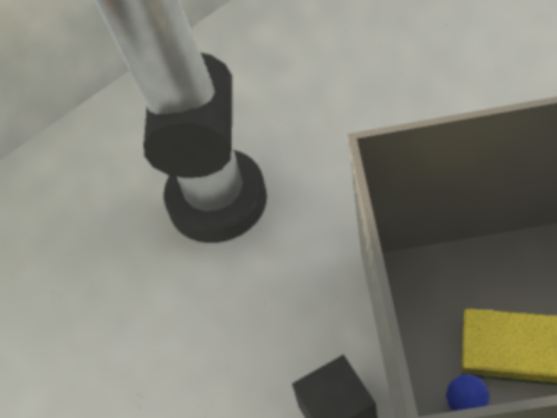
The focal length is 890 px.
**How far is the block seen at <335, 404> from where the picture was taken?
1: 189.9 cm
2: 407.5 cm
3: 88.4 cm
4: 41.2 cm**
3

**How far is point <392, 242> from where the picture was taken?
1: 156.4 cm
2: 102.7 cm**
2

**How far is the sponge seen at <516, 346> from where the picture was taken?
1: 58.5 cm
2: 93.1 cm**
2

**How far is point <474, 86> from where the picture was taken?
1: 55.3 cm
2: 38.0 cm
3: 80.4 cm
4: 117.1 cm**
4

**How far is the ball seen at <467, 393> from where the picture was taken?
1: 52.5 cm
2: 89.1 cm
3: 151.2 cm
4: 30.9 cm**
2

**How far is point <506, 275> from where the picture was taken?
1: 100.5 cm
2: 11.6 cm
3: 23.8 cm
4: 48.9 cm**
1

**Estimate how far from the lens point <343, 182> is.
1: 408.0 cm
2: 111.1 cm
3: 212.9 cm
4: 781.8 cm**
2

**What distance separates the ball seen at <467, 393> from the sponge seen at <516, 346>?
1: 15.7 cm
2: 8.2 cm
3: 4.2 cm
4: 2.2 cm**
2

